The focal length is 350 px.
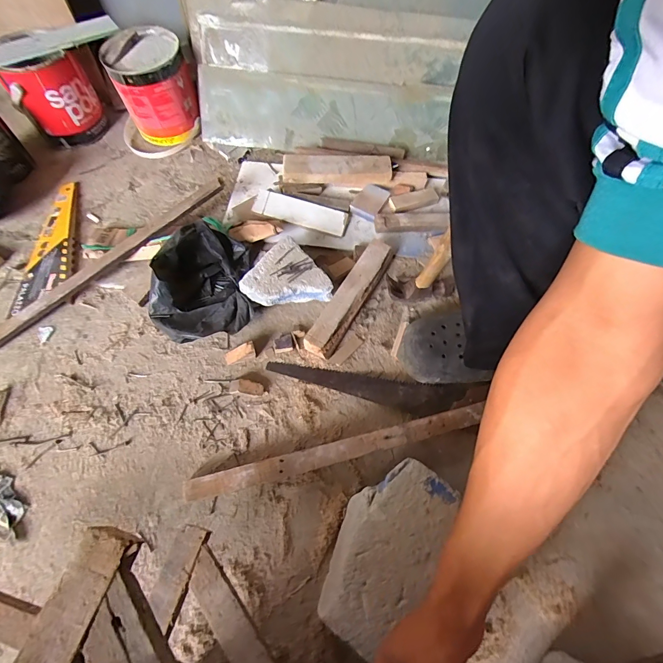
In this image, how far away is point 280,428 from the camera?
53.0 centimetres

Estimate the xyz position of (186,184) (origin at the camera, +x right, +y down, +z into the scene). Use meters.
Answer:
(-0.306, -0.310, 0.742)

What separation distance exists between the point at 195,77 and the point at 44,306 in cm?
52.6

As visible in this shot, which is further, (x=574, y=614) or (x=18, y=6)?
(x=18, y=6)

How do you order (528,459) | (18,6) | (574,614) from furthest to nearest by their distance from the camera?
(18,6)
(574,614)
(528,459)

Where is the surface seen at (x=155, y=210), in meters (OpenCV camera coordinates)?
(-0.354, -0.243, 0.707)

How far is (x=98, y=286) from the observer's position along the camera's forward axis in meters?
0.620

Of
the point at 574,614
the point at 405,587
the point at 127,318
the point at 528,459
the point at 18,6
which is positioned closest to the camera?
the point at 528,459

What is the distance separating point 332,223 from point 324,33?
39.2 centimetres

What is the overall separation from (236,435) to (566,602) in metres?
0.482

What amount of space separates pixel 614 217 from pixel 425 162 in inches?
25.03

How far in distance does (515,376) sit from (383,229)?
504 millimetres

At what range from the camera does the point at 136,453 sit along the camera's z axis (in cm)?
50.6

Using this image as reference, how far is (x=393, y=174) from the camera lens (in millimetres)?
715

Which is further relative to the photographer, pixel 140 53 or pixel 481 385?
pixel 140 53

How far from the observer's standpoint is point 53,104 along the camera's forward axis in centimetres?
68.2

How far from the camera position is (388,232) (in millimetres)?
695

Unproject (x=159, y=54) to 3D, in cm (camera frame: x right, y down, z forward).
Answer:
(-32.5, -52.5, 66.6)

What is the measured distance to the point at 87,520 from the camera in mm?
468

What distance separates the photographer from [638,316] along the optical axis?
0.199 meters

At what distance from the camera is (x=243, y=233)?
63.3 cm

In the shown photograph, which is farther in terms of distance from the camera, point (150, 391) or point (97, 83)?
point (97, 83)

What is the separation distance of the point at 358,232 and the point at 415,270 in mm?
136
